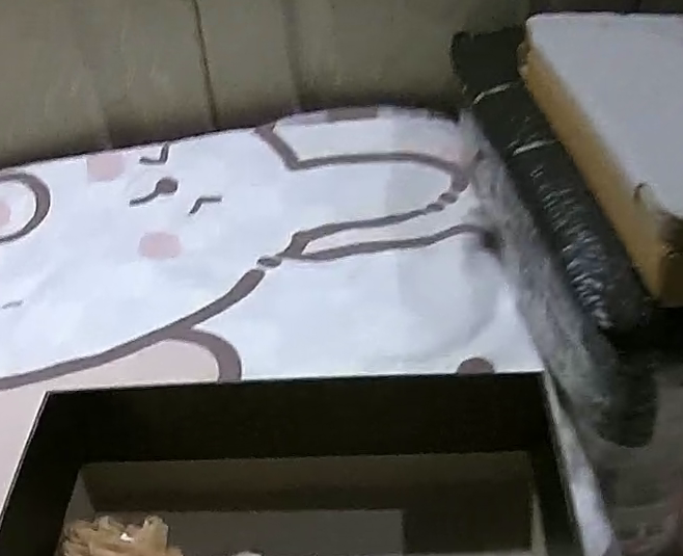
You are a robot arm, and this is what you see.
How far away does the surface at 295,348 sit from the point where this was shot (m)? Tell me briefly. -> Looking through the camera, the surface at 295,348 is about 0.406 m away.
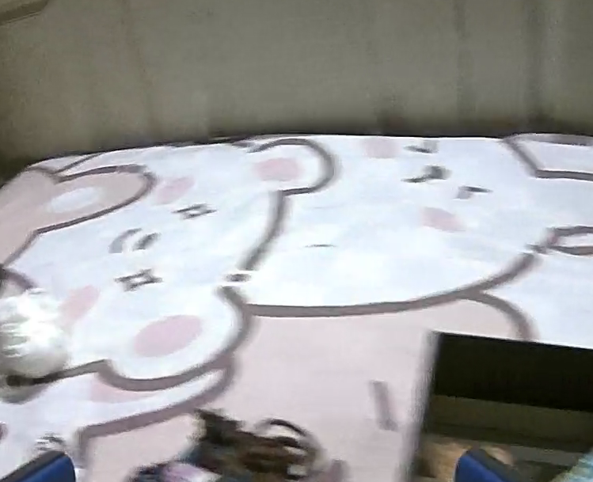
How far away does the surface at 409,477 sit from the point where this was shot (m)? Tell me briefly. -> Looking through the camera, the surface at 409,477 is about 0.231 m away.
